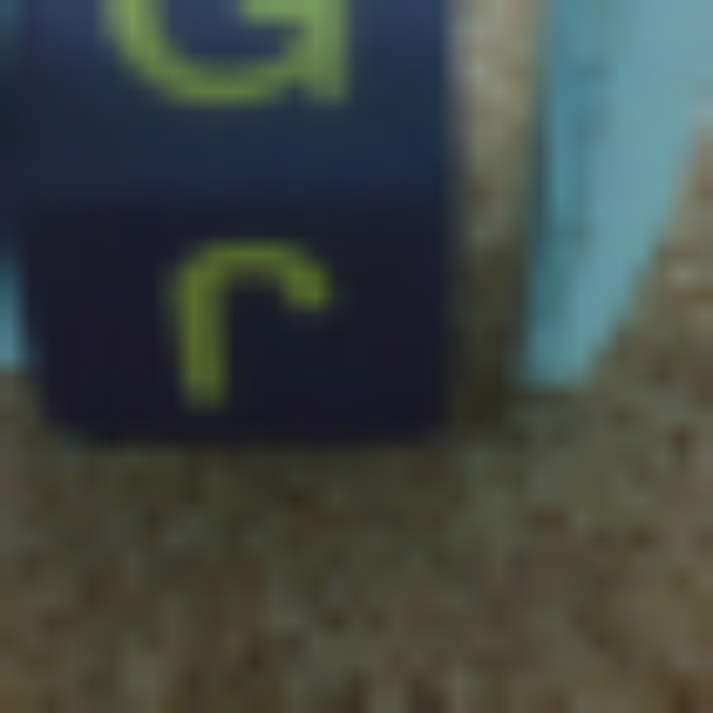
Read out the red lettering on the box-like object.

The lettering is yellow-green, not red.

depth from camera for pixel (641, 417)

7.3 inches

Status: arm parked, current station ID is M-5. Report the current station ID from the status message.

The current station ID is M-5.

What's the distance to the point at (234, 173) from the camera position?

6.8 inches

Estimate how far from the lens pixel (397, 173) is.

6.8 inches

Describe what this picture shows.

A blurry close-up shows a dark navy box-like object with yellow-green lettering on a speckled brownish surface, with light blue pieces at its sides.

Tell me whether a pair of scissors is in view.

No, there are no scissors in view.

